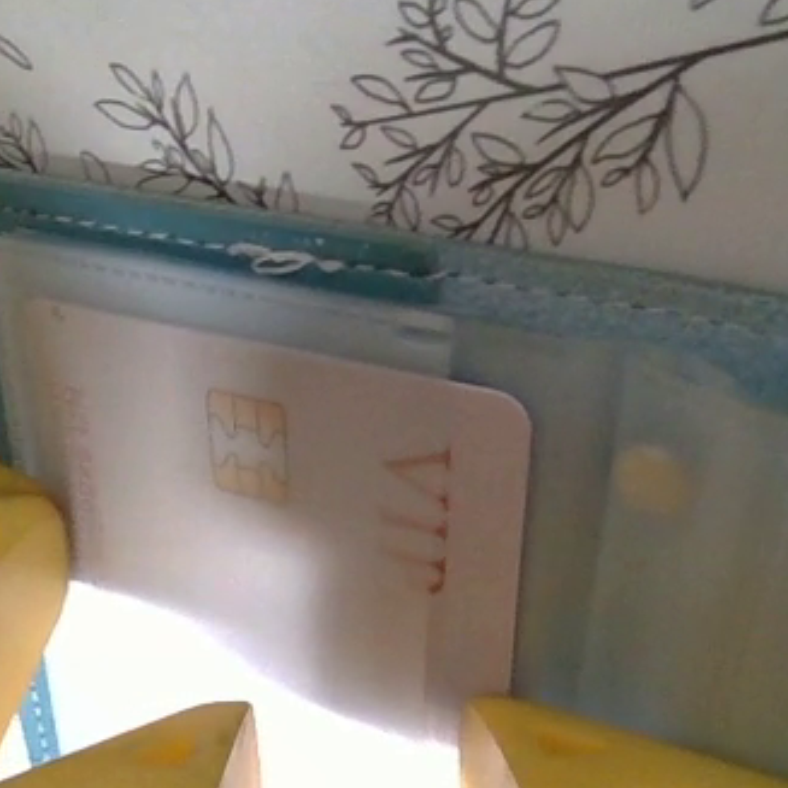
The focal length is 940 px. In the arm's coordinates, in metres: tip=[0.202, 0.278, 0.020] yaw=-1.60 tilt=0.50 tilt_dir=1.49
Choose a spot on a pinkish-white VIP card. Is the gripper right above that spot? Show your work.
Pinkish-white VIP card: pixel (319, 504)
Spot straight below the gripper: (391, 708)
Error right in the image ≈ -0.008 m
Error up in the image ≈ 0.024 m
Image right, in the arm's axes = (cos(yaw), sin(yaw)) = (cos(-1.60), sin(-1.60)) = (-0.029, -1.000)
Image up, in the arm's axes = (-sin(yaw), cos(yaw)) = (1.000, -0.029)
Move = error right × image right + error up × image up = -0.008 × (-0.029, -1.000) + 0.024 × (1.000, -0.029) = (0.024, 0.007) m
New position = tip + move = (0.202, 0.278) + (0.024, 0.007) = (0.226, 0.285) m
Distance to move = √(0.024² + 0.007²) = 0.025 m
Lined up (within 0.02 m)? 0.025 ≥ 0.02, so no
